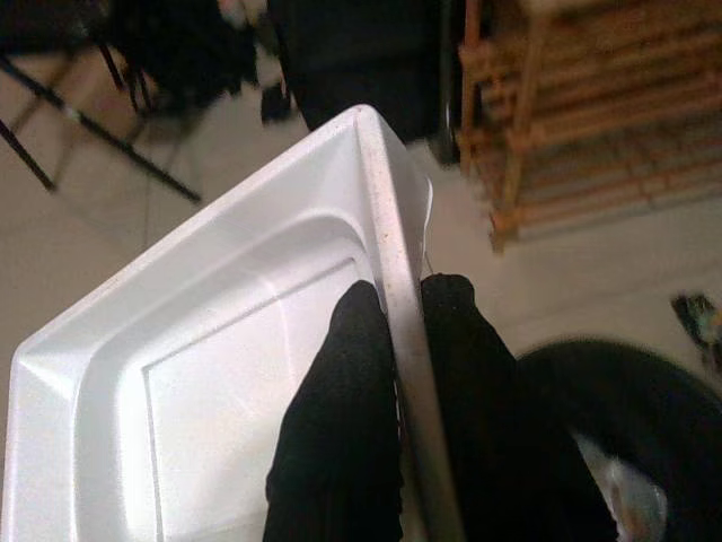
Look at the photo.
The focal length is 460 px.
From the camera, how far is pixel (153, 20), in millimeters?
Its depth is about 967 mm.
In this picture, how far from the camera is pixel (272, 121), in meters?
It's roughly 1.042 m from the lens.
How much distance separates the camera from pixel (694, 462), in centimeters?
It's 44.6 cm away.
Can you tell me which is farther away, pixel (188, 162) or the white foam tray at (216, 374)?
Pixel (188, 162), I'd say.
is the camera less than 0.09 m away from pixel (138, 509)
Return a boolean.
False
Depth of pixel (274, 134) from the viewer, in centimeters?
Approximately 101.9 cm.
